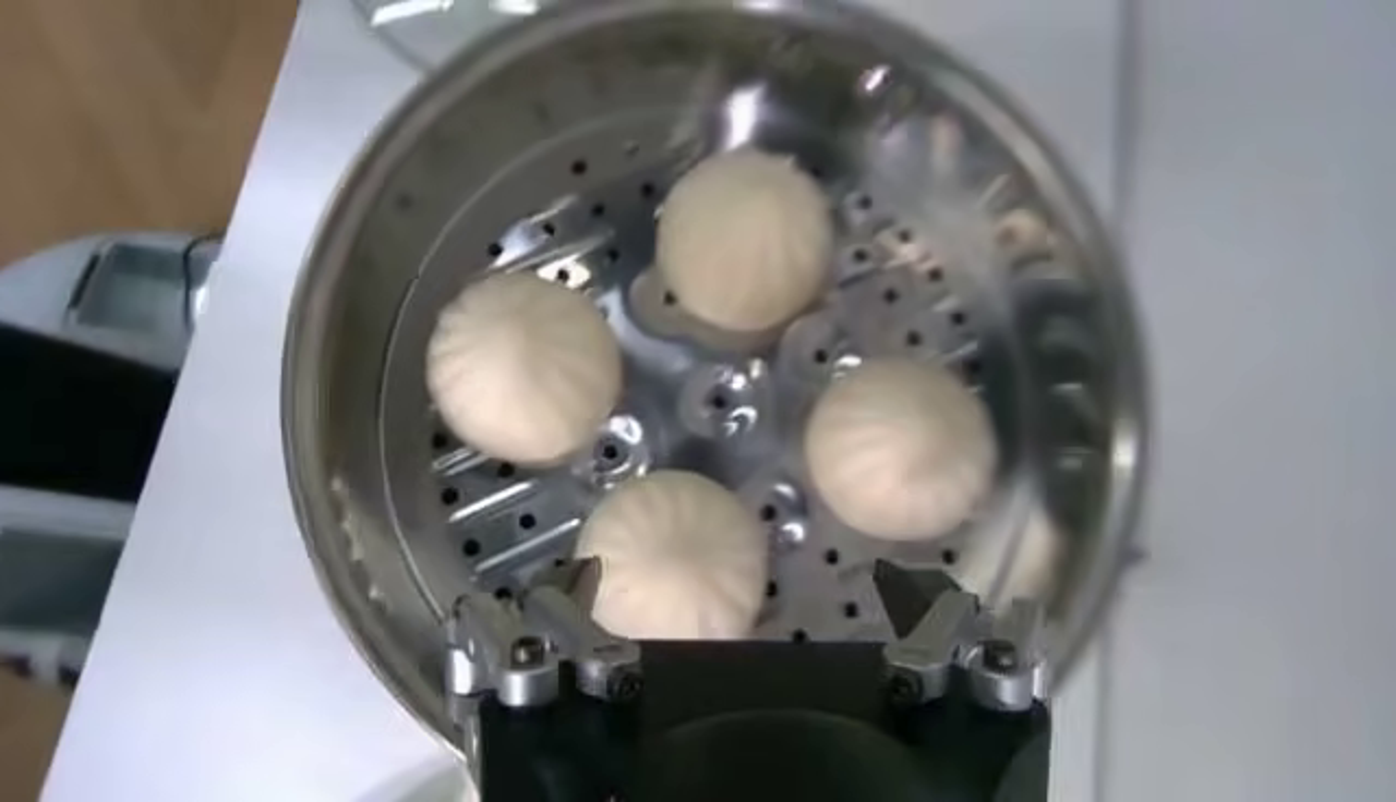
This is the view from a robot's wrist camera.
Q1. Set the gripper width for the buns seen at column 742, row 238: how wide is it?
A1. 72mm

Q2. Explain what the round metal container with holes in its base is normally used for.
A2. It is normally used for steaming food.

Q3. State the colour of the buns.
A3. Pale cream or beige

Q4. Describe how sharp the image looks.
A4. Soft and slightly blurry

